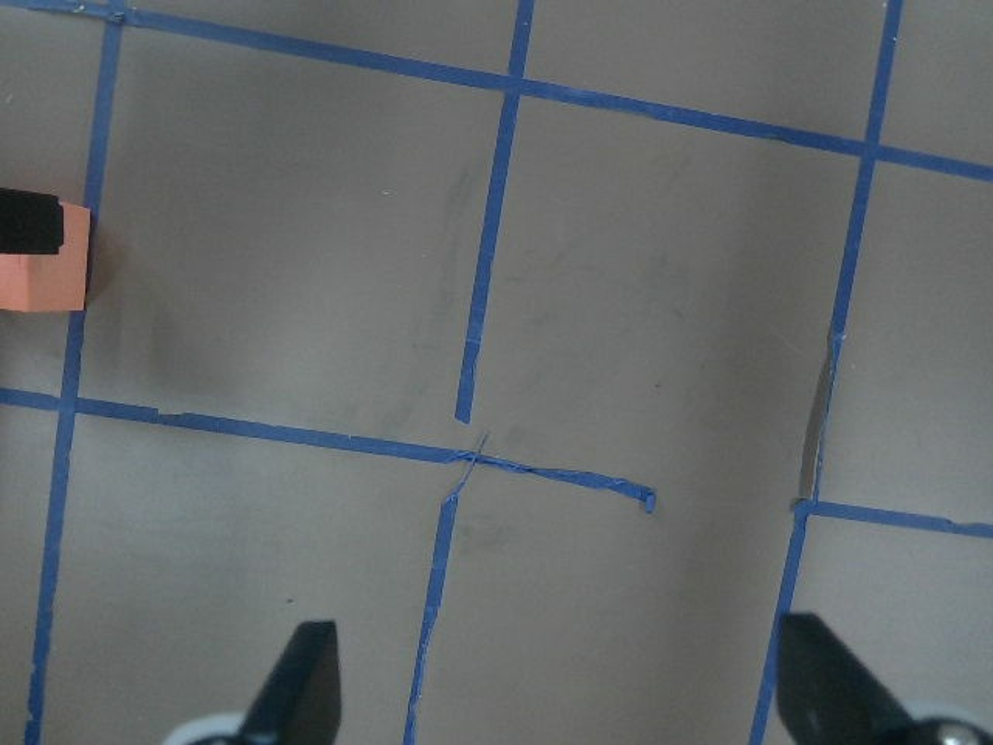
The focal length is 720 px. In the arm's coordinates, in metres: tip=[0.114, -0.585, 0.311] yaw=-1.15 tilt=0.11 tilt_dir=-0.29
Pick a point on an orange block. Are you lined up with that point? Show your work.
Orange block: pixel (39, 283)
Spot straight below the gripper: (485, 449)
Error right in the picture ≈ -0.252 m
Error up in the picture ≈ 0.108 m
Picture right, in the arm's axes = (cos(yaw), sin(yaw)) = (cos(-1.15), sin(-1.15)) = (0.408, -0.913)
Picture up, in the arm's axes = (-sin(yaw), cos(yaw)) = (0.913, 0.408)
Move = error right × picture right + error up × picture up = -0.252 × (0.408, -0.913) + 0.108 × (0.913, 0.408) = (-0.004, 0.274) m
Goal = tip + move = (0.114, -0.585) + (-0.004, 0.274) = (0.110, -0.311) m
Length of the move = √((-0.004)² + 0.274²) = 0.274 m
Lined up (within 0.02 m)? 0.274 ≥ 0.02, so no
